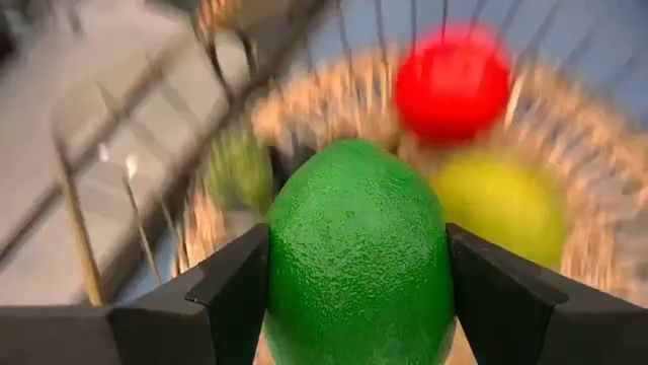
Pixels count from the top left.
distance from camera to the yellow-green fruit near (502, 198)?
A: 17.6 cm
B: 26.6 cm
A
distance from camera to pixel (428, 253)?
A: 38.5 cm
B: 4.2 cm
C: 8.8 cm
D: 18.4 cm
C
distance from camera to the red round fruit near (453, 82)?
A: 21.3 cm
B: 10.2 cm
A
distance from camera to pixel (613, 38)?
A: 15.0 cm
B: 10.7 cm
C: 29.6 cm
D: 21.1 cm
C
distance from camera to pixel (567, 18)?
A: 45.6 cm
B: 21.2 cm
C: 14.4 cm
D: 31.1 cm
D
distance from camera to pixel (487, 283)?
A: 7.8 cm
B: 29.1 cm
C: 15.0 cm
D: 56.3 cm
A
